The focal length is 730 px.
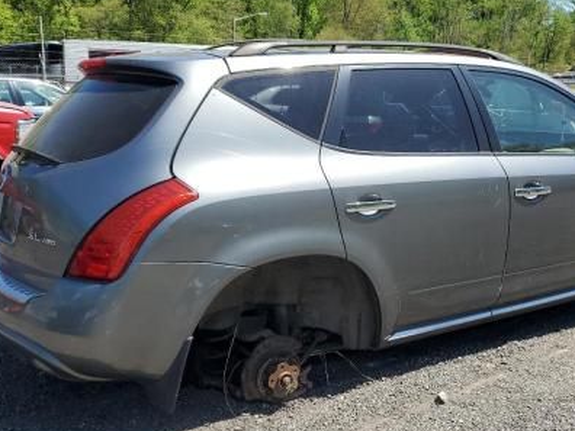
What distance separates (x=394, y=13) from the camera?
7812 centimetres

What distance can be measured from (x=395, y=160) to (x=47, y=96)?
33.7 ft

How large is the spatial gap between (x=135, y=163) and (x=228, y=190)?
39 cm

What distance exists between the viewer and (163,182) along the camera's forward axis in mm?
2953

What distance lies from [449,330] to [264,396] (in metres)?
1.08

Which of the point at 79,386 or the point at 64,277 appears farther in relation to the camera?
the point at 79,386

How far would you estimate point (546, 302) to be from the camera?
13.8 feet

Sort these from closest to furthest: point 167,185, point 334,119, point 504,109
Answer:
1. point 167,185
2. point 334,119
3. point 504,109

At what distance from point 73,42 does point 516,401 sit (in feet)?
94.8

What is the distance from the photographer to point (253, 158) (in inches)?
125

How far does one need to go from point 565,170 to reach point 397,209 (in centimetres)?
131

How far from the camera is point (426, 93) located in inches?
151

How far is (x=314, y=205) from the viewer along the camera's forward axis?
10.6 feet

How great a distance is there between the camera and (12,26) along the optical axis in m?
50.3

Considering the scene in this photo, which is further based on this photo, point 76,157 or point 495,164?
point 495,164

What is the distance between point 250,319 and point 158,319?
61cm

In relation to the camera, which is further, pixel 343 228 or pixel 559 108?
pixel 559 108

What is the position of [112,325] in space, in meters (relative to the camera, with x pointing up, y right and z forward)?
(-0.43, -0.68, 2.90)

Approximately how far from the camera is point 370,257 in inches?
134

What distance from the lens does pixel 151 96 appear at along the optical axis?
10.6 ft

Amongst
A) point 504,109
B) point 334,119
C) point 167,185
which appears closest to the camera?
point 167,185

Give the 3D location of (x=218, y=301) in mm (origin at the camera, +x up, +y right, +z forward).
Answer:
(-381, -305, 3256)

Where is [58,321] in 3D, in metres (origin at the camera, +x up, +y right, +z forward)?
(-0.42, -0.91, 2.96)
